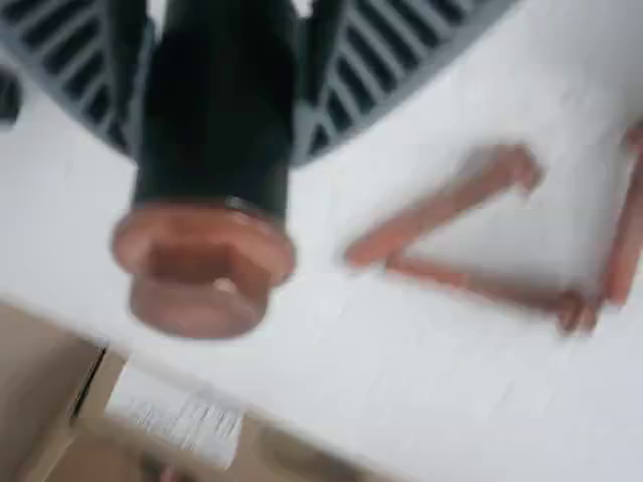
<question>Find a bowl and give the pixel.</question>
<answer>The camera can't see the bowl from here.</answer>
<question>Where in the image do you see a black sleeve, and how far from the camera (in centimeters)?</question>
<answer>(216, 132), 10 centimeters</answer>
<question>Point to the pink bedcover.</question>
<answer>I can't answer that: there isn't a pink bedcover in the photo.</answer>
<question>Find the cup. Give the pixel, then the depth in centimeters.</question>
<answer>I can't see the cup here.</answer>
